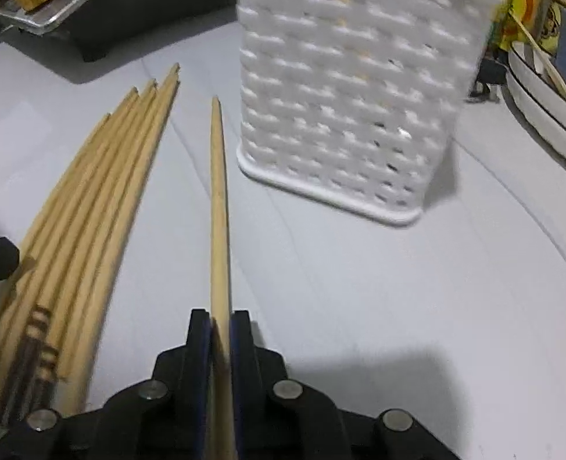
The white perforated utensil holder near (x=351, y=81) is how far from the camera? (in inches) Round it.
5 in.

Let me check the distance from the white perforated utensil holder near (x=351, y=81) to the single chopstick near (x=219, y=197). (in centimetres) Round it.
8 cm.

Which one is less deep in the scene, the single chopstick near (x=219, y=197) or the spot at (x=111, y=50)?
The single chopstick near (x=219, y=197).

